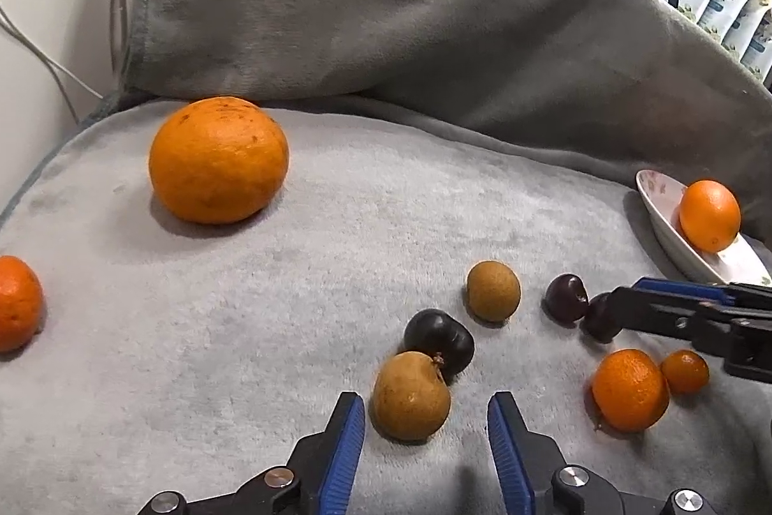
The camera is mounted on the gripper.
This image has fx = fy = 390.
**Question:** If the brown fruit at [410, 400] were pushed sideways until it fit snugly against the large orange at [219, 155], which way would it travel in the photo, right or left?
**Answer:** Left.

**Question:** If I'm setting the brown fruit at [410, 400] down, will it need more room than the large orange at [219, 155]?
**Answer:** No.

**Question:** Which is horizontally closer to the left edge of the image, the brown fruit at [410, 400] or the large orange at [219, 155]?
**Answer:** The large orange.

